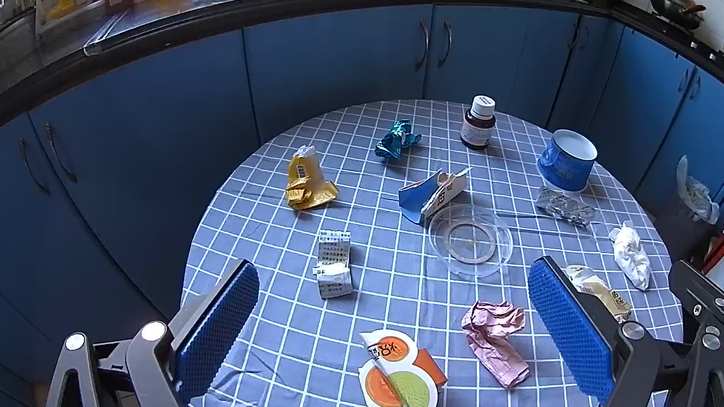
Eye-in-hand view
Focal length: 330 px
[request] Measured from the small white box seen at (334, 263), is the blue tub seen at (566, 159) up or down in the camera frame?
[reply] up
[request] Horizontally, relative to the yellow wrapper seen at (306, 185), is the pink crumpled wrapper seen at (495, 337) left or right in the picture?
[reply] right
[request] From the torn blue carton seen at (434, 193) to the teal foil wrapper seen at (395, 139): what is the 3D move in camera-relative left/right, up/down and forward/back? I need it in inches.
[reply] left 1.7, up 2.5 and forward 1.9
